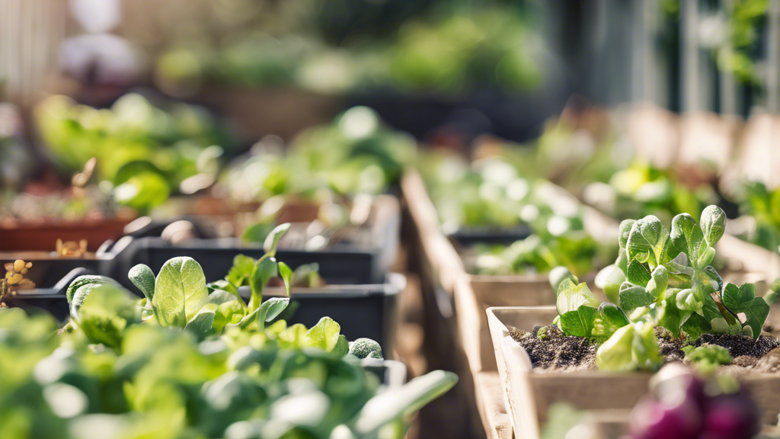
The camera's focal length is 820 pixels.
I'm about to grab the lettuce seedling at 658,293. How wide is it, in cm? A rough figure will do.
I'd put it at 14cm.

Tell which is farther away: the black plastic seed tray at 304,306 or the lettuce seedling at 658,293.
The black plastic seed tray is farther.

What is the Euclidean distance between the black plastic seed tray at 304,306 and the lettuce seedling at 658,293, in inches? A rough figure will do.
~12in

